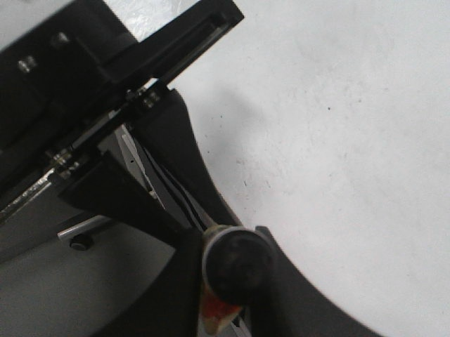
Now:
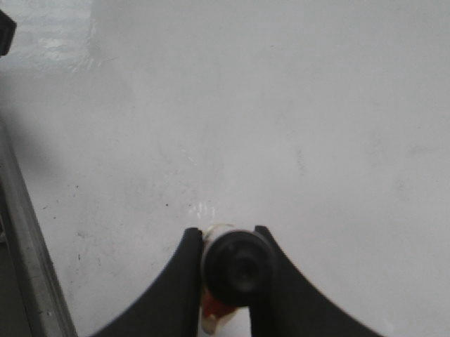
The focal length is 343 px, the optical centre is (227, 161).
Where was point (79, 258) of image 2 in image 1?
[246, 184]
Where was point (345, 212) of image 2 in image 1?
out of view
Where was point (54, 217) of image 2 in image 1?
[208, 151]
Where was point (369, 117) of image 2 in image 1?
out of view
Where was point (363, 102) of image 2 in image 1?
out of view
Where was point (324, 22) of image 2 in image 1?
out of view
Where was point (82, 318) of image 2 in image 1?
hidden
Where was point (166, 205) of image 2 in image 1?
[329, 109]
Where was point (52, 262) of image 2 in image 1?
[220, 193]
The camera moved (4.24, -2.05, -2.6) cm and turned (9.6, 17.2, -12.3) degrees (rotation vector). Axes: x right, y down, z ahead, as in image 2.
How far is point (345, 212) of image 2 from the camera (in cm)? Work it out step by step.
Match in image 1: out of view, so can't triangulate
Depth ~ 20.4 cm
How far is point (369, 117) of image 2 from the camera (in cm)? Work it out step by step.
Match in image 1: out of view, so can't triangulate
Depth ~ 22.2 cm
